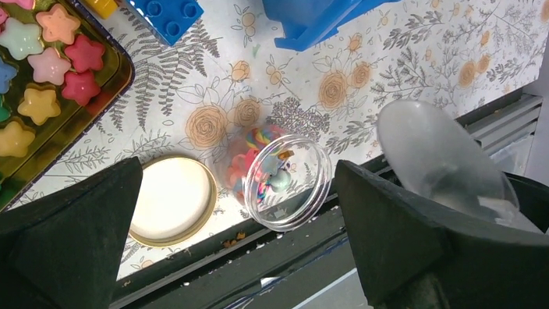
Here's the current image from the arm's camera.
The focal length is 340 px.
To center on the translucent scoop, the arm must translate right.
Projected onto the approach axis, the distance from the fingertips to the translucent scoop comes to 3 cm.
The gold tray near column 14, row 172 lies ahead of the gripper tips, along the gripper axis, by 4 cm.
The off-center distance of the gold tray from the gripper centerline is 15 cm left.
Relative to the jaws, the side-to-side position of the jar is 3 cm right.
